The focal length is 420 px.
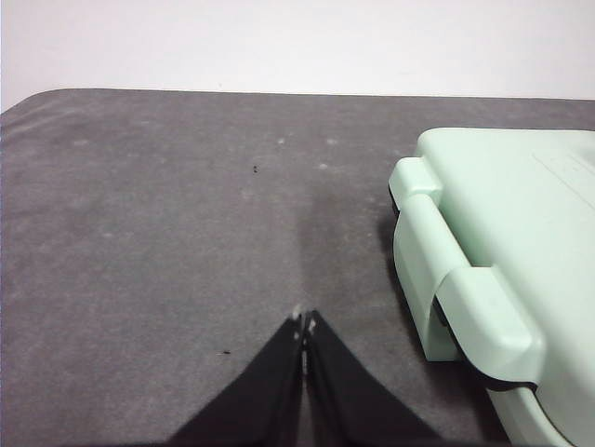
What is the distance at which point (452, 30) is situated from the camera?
2.096 feet

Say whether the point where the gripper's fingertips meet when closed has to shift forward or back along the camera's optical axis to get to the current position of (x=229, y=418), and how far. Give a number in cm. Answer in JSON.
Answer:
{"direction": "back", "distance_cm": 5.1}

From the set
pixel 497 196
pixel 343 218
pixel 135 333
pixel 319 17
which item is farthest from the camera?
pixel 319 17

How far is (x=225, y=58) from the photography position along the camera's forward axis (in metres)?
0.64

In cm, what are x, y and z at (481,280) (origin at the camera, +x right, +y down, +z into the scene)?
(8.2, 2.6, 19.7)

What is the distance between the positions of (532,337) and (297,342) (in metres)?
0.11

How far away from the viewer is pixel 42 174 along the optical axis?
431 millimetres

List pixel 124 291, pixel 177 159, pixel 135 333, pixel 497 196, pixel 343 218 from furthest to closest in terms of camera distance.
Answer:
pixel 177 159 > pixel 343 218 > pixel 124 291 > pixel 135 333 > pixel 497 196

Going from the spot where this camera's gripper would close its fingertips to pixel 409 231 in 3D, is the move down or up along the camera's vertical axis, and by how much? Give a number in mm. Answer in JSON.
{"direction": "up", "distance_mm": 25}

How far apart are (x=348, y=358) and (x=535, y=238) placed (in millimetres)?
158

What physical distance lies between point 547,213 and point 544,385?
0.327 feet

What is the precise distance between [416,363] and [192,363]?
133 mm

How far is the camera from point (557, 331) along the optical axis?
164mm

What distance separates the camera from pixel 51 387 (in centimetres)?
23.3

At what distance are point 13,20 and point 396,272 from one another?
0.65 meters

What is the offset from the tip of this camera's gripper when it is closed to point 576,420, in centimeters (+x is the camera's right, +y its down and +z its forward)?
(9.7, 4.1, 2.8)

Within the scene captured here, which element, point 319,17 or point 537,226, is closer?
point 537,226

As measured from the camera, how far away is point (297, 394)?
10.6 centimetres

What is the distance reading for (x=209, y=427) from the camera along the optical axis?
0.07 metres

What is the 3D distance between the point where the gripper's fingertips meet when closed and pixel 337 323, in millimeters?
161

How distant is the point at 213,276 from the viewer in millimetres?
313

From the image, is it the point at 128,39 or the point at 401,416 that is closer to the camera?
the point at 401,416

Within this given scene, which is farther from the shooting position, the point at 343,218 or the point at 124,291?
the point at 343,218

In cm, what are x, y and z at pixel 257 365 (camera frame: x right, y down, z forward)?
(-1.0, 3.0, 9.0)

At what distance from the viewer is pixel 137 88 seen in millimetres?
664

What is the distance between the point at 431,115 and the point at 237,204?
363 mm

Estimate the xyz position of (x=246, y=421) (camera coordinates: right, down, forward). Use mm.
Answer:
(-10, 33, 71)
